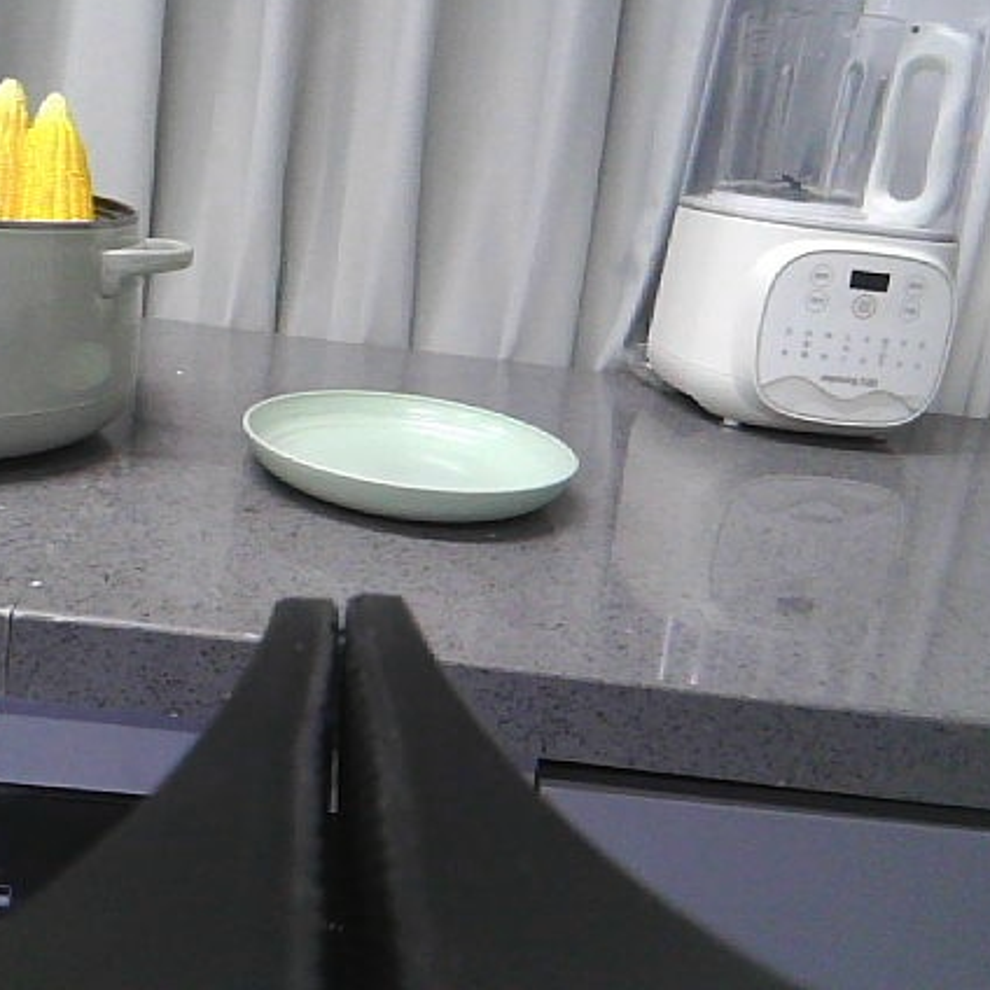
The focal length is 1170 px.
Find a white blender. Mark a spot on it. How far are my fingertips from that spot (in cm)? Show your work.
Where the fingertips would meet: pixel (346, 685), depth ≈ 12.0 cm
White blender: pixel (804, 290), depth ≈ 86.7 cm
Forward = object depth - fingertip depth = 86.7 - 12.0 = 74.7 cm
Right of the fingertips ≈ 33.8 cm
Down from the fingertips ≈ -10.7 cm
Total distance = √(forward² + right² + down²) = √(74.7² + 33.8² + (-10.7)²) = 82.7 cm
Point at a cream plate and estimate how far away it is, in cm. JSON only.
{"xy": [388, 454], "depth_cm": 71.8}
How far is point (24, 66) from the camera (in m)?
1.04
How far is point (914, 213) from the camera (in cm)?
90.0
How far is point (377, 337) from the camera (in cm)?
109.4
